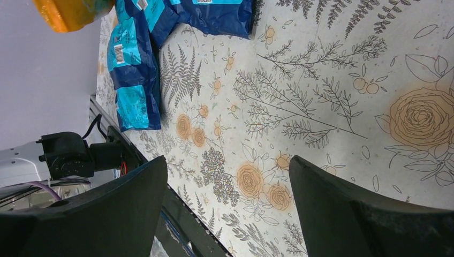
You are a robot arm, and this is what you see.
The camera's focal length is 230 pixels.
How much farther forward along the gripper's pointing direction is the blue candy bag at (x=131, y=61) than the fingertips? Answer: 10.1 in
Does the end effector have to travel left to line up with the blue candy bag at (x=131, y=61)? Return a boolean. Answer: true
